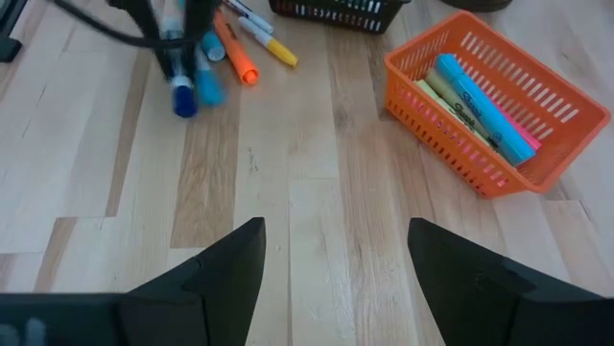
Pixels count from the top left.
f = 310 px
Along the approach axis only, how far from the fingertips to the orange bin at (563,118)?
17.1 cm
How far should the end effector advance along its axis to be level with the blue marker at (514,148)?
14.7 cm
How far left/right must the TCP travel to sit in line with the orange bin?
Right by 20.9 cm
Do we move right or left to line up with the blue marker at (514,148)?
Right
